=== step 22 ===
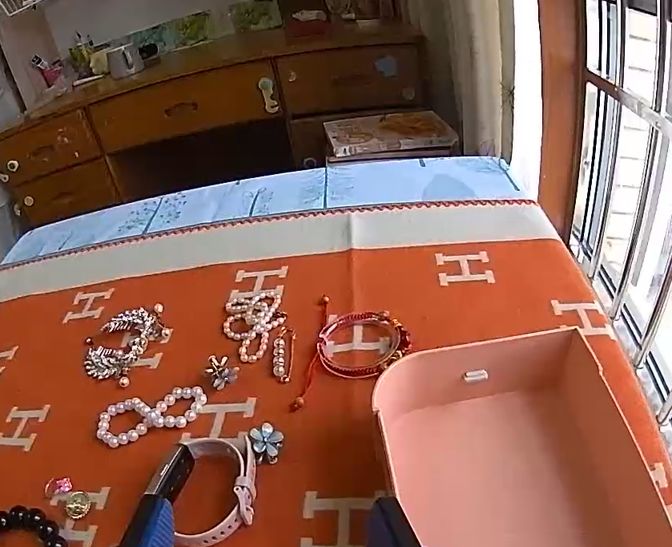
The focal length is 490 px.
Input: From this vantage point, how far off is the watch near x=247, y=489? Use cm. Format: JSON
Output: {"result_cm": 24.1}
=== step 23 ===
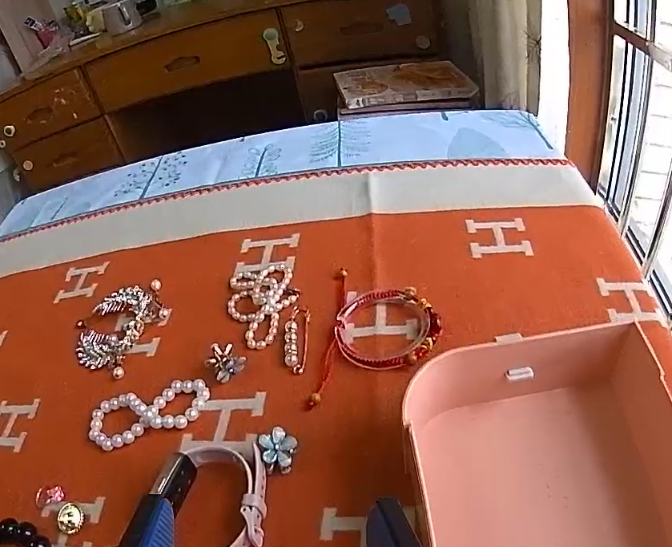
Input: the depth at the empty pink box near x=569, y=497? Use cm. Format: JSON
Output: {"result_cm": 20.1}
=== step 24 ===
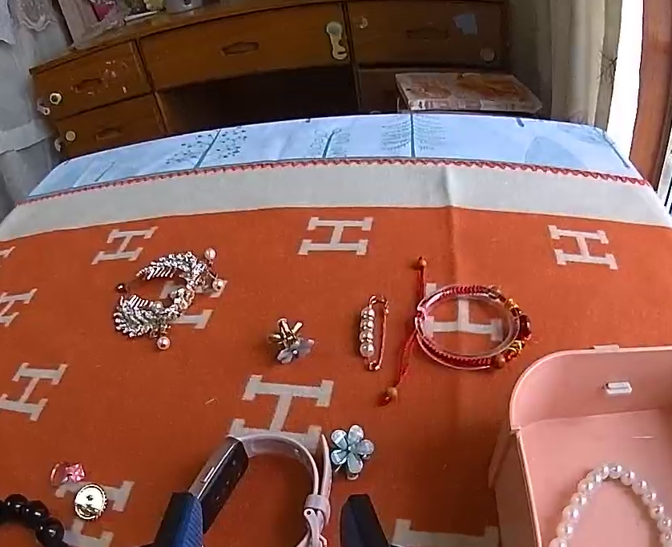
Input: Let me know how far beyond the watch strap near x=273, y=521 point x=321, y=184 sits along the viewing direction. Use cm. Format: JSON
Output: {"result_cm": 21.4}
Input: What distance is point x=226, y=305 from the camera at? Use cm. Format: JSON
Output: {"result_cm": 30.2}
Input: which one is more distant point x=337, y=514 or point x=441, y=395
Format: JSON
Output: {"result": "point x=441, y=395"}
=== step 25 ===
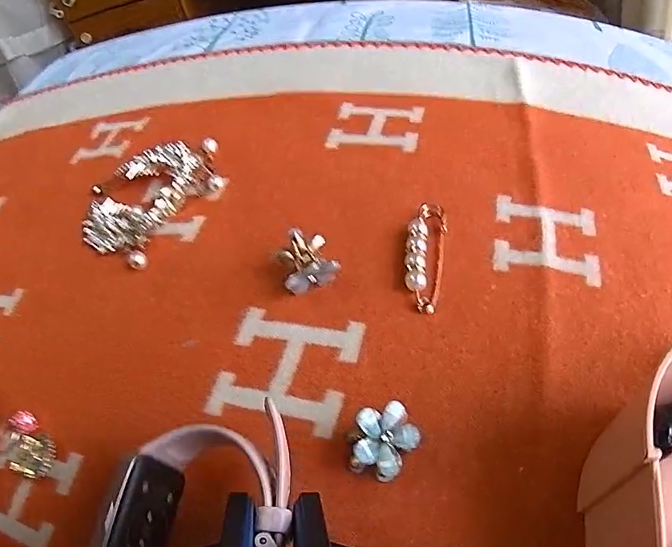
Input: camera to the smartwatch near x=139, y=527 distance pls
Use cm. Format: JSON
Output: {"result_cm": 11.4}
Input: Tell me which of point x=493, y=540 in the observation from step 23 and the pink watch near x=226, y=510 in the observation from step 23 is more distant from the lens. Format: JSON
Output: {"result": "pink watch near x=226, y=510 in the observation from step 23"}
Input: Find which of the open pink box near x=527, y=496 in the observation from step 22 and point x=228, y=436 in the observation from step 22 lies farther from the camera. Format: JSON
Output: {"result": "point x=228, y=436 in the observation from step 22"}
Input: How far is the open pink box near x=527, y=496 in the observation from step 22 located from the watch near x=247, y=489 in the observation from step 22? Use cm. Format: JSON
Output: {"result_cm": 15.5}
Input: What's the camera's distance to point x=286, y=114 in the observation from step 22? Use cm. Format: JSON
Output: {"result_cm": 115.9}
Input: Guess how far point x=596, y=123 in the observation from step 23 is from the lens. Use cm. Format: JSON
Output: {"result_cm": 82.1}
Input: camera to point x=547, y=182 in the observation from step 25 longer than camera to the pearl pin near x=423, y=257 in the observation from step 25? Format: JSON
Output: {"result": true}
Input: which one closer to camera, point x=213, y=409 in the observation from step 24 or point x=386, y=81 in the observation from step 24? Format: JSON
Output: {"result": "point x=213, y=409 in the observation from step 24"}
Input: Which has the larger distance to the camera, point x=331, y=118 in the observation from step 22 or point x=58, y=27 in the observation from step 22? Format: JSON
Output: {"result": "point x=58, y=27 in the observation from step 22"}
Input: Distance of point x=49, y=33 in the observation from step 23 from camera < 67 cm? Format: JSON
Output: {"result": false}
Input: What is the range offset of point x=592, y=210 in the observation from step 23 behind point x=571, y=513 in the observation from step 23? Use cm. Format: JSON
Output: {"result_cm": 17.1}
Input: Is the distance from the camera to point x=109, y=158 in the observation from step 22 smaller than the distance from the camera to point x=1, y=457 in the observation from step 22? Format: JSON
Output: {"result": false}
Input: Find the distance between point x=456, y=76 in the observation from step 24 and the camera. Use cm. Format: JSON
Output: {"result_cm": 91.8}
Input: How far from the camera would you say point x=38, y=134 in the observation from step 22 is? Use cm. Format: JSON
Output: {"result_cm": 114.5}
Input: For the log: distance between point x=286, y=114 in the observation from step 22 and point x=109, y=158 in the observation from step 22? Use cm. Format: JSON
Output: {"result_cm": 49.4}
